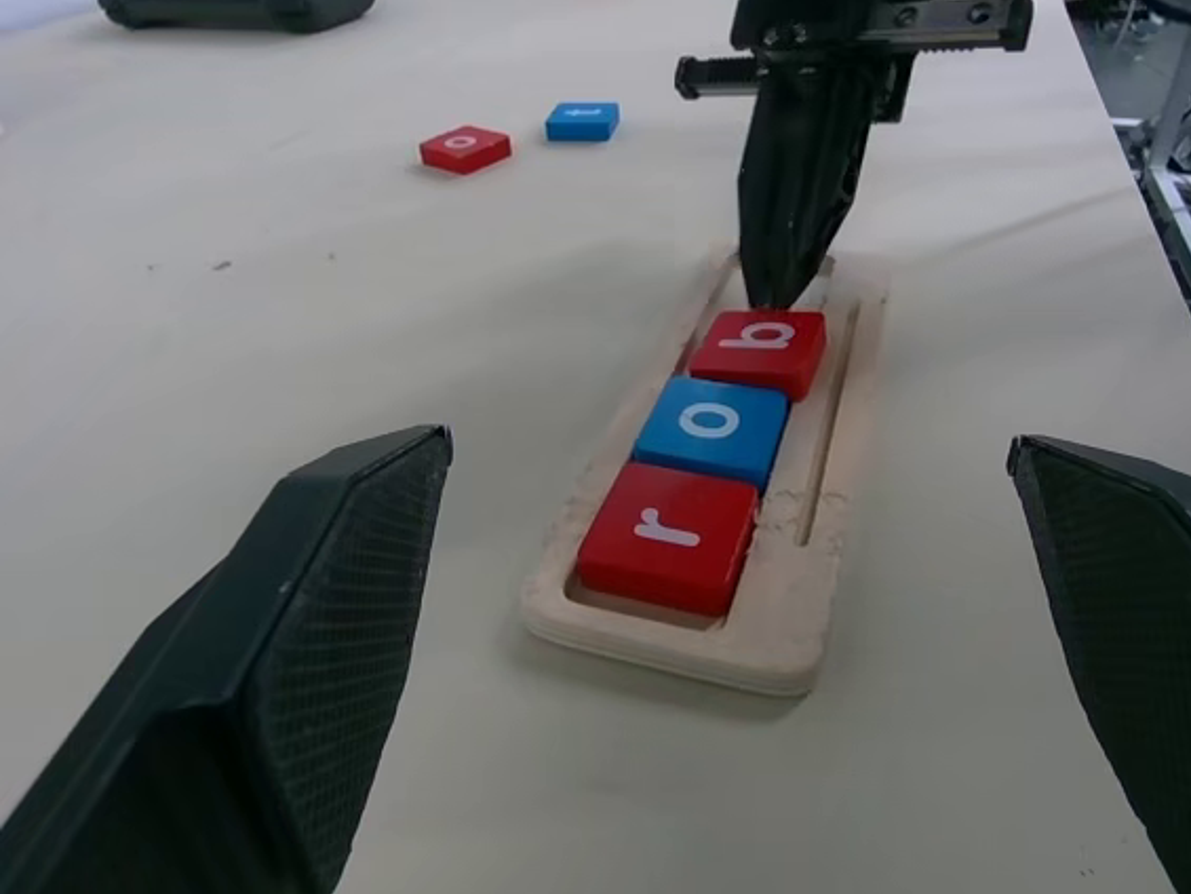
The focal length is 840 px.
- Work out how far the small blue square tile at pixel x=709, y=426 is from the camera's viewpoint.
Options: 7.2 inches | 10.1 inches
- 7.2 inches
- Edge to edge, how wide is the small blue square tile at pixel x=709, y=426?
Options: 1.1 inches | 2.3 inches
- 1.1 inches
